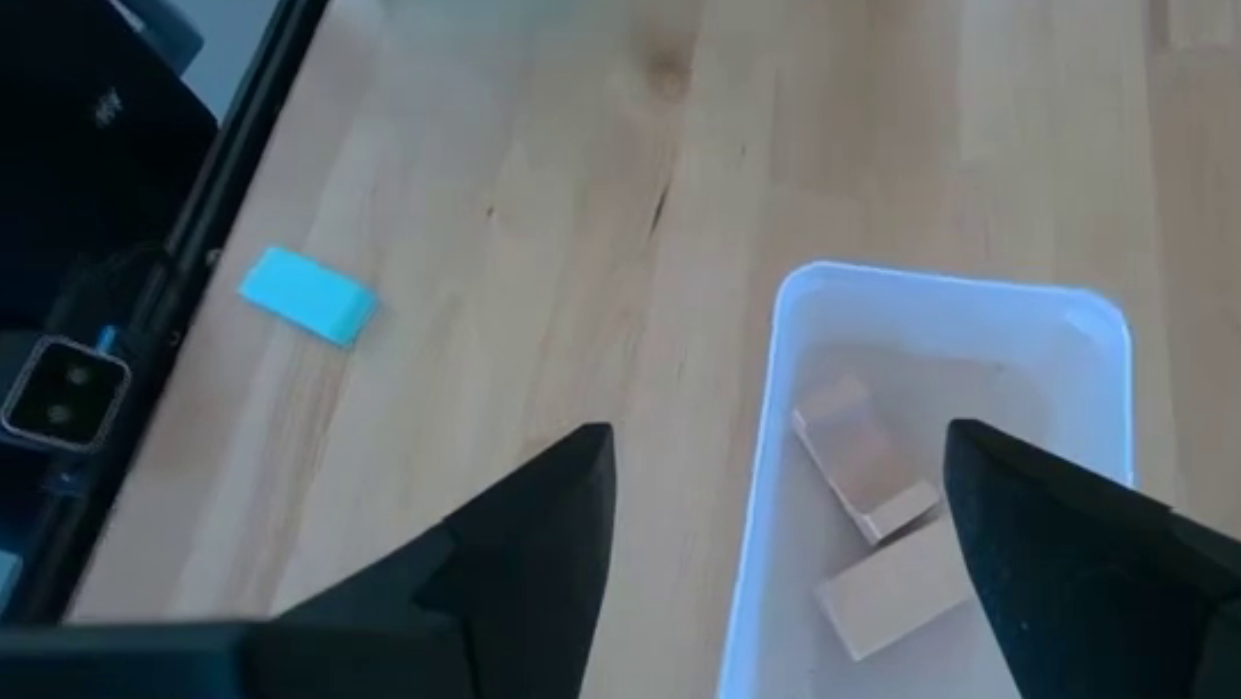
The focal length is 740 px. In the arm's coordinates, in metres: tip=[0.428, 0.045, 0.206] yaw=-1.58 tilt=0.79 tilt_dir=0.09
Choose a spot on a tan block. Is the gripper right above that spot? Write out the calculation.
Tan block: at (905, 585)
Going straight down, the gripper lands at: (803, 591)
Gap right in the picture ≈ 0.039 m
Gap up in the picture ≈ 0.000 m
Picture right, in the arm's axes = (cos(yaw), sin(yaw)) = (cos(-1.58), sin(-1.58)) = (-0.009, -1.000)
Picture up, in the arm's axes = (-sin(yaw), cos(yaw)) = (1.000, -0.009)
Move = gap right × picture right + gap up × picture up = 0.039 × (-0.009, -1.000) + 0.000 × (1.000, -0.009) = (0.000, -0.039) m
Goal = tip + move = (0.428, 0.045) + (0.000, -0.039) = (0.428, 0.006) m
Length of the move = √(0.000² + (-0.039)²) = 0.039 m
Lined up (within 0.02 m)? 0.039 ≥ 0.02, so no
